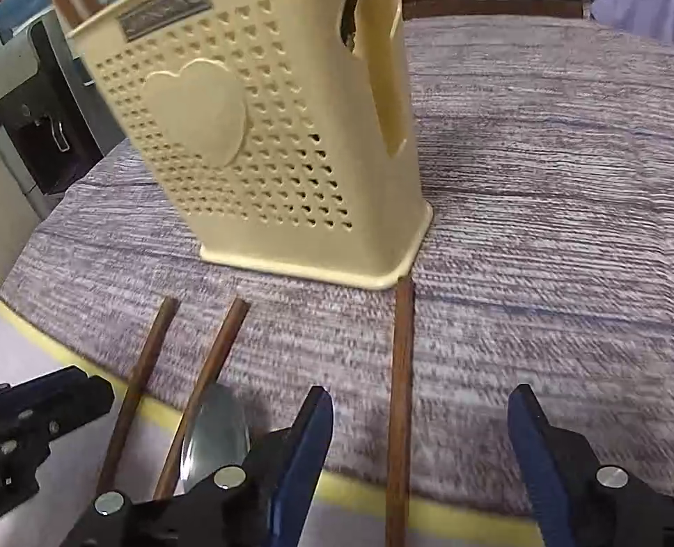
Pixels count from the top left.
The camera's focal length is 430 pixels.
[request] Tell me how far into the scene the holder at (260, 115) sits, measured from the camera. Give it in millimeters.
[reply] 145
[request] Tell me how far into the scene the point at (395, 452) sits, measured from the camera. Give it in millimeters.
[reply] 143
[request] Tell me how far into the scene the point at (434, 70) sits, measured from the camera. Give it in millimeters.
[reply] 352
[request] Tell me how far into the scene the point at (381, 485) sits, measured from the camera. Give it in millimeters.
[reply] 137
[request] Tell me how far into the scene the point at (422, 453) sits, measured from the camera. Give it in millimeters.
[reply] 140
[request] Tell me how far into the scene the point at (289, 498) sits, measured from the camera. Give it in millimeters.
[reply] 80
